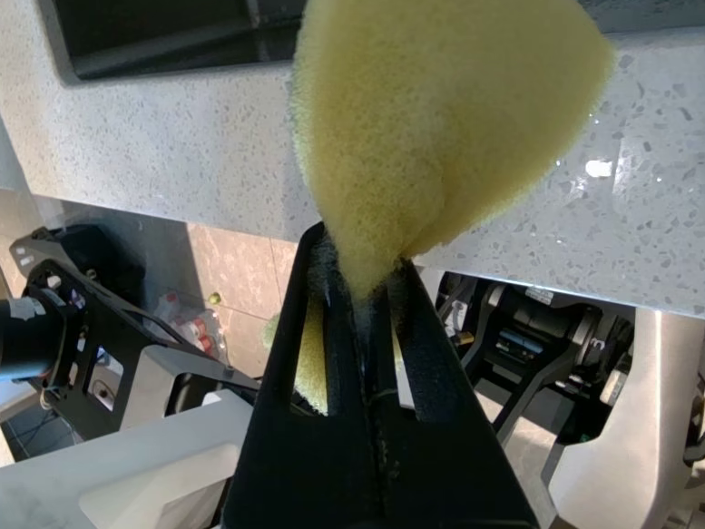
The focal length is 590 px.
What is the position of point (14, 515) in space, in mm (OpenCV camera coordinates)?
(-181, 135, 293)

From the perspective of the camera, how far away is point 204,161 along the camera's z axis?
0.370 metres

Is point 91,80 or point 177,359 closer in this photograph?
point 91,80

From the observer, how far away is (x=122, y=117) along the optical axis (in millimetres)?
408

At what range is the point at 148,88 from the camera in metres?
0.377

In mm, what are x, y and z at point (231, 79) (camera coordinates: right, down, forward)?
(-70, -106, 328)

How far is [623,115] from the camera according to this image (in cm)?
22.1

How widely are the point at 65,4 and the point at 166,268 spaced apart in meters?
1.746

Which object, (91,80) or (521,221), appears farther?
(91,80)

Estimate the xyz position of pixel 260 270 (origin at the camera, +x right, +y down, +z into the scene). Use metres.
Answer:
(-0.288, 0.020, 1.790)

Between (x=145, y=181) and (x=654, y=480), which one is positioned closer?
(x=145, y=181)

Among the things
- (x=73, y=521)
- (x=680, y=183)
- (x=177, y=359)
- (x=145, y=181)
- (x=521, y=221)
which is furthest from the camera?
(x=177, y=359)

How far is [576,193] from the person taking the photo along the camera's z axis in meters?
0.241

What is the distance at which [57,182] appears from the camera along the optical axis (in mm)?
506

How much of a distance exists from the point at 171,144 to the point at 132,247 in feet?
6.463

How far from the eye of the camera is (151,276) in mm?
2192

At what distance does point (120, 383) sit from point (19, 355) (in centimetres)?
10.8

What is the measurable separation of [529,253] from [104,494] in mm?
282

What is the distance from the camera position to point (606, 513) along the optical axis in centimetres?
107.2

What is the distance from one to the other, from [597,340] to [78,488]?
0.981 metres

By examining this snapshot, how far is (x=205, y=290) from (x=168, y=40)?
1557 millimetres

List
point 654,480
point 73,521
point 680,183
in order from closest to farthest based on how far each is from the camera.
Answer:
point 680,183 < point 73,521 < point 654,480

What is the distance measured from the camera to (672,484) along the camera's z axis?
3.296ft
